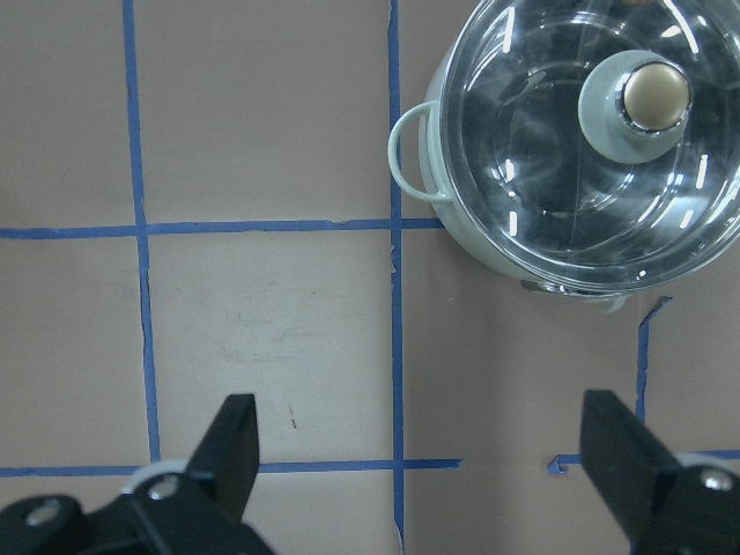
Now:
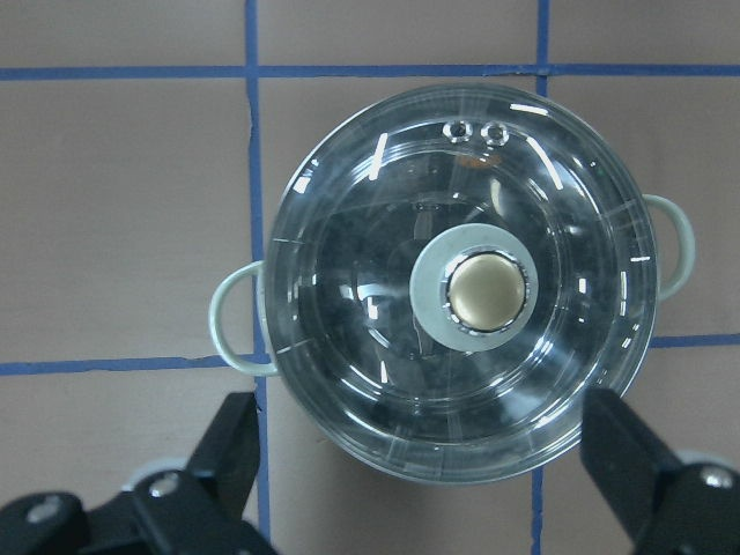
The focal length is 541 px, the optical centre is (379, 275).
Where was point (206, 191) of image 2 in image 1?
[352, 69]
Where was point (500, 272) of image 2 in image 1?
[670, 79]
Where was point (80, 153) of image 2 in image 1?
[242, 34]
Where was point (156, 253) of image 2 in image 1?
[308, 126]
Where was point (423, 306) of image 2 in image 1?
[590, 123]
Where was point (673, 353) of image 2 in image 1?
out of view
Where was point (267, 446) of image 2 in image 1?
[401, 302]
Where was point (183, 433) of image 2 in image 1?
[328, 288]
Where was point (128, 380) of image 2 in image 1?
[282, 240]
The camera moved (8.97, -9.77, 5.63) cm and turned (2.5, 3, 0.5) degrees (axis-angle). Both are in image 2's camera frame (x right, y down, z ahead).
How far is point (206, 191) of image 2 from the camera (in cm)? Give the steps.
In image 1: (352, 69)
Lens distortion: small
Without the rotation = (352, 69) rotated by (-2.5, -3, -0.5) degrees = (322, 95)
Parallax in x = 322 - 206 = 116 px
Pixels from centre = 322 - 379 = -57 px
Depth = (focal length × move right - pixels from centre × move ahead) / parallax = (541 × 8.97 - (-57) × 5.63) / 116 = (4852.77 - (-320.91)) / 116 = 5173.68 / 116 = 44.6 cm
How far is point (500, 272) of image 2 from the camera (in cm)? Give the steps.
In image 1: (670, 79)
Lens distortion: small
Without the rotation = (670, 79) rotated by (-2.5, -3, -0.5) degrees = (629, 108)
Parallax in y = 108 - 272 = -164 px
Pixels from centre = 108 - 275 = -167 px
Depth = (focal length × move down - pixels from centre × move ahead) / parallax = (541 × (-9.77) - (-167) × 5.63) / (-164) = (-5285.57 - (-940.21)) / (-164) = -4345.36 / (-164) = 26.5 cm
